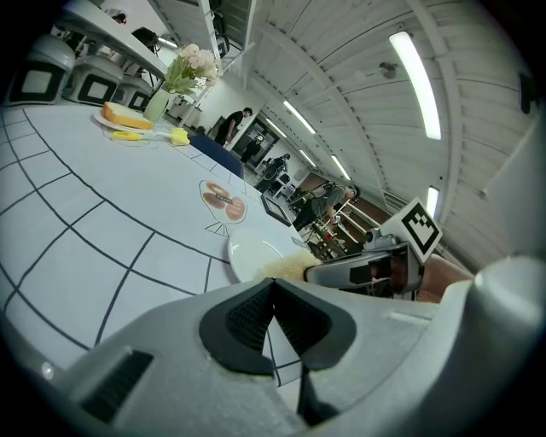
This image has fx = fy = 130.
1. How much farther off is the surface at (283, 198) than the plate located at (253, 252) (metres)? Leave out the unit.
3.97
2. Now determine: the surface at (370, 123) or the surface at (181, 113), which is farther from the camera?
surface at (181, 113)
3. How much is the distance from the plate located at (253, 252) to the surface at (351, 238) (metres)? Leave out the unit.
4.18
